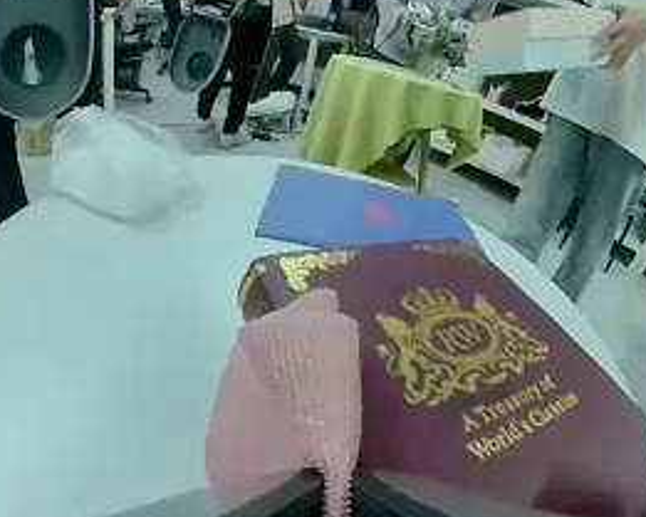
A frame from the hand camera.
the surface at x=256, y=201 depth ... 13.1 inches
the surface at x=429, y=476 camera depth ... 4.4 inches
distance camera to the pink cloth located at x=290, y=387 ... 4.3 inches
